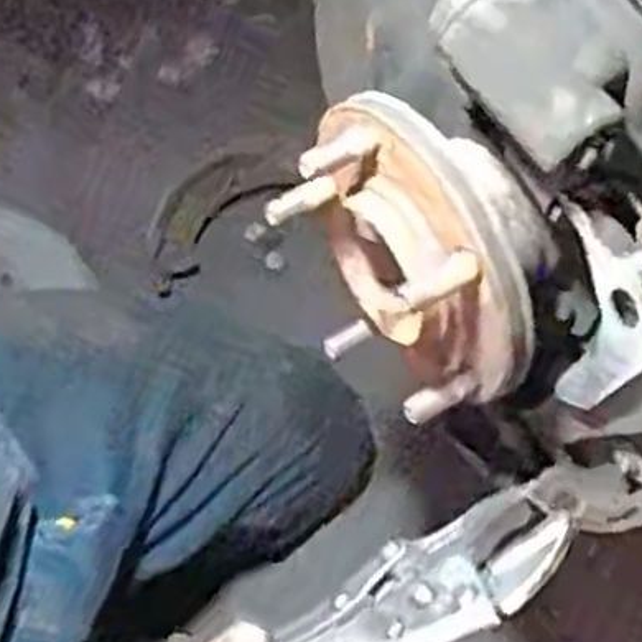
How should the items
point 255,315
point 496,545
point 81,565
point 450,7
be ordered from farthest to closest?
point 255,315 > point 81,565 > point 496,545 > point 450,7

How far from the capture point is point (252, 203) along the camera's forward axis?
102.6 cm

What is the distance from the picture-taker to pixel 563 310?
1.629 feet

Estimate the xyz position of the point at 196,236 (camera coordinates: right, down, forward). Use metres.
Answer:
(-0.111, -0.076, 1.021)

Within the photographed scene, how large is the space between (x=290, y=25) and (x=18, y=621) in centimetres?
75.4

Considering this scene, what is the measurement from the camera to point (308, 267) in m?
1.000

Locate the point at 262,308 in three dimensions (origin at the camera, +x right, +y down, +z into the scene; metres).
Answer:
(-0.051, -0.011, 0.996)

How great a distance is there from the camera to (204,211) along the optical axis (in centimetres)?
103.6

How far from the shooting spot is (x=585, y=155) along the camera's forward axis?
379 millimetres

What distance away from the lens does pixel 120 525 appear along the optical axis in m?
0.618

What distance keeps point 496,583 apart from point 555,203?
0.149 meters

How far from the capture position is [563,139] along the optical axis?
14.93 inches

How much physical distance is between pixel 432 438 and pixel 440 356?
0.446 meters

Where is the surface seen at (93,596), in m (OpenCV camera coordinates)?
(-0.116, 0.140, 0.593)

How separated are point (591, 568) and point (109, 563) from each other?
0.391 metres

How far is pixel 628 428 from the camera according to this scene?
17.68 inches

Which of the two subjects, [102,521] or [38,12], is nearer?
[102,521]

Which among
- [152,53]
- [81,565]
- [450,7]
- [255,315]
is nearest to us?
[450,7]

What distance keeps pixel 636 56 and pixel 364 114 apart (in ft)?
0.343

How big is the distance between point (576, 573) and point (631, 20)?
0.545m

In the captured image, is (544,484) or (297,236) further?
(297,236)

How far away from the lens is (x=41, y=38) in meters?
1.156

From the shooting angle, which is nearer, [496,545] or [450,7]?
[450,7]
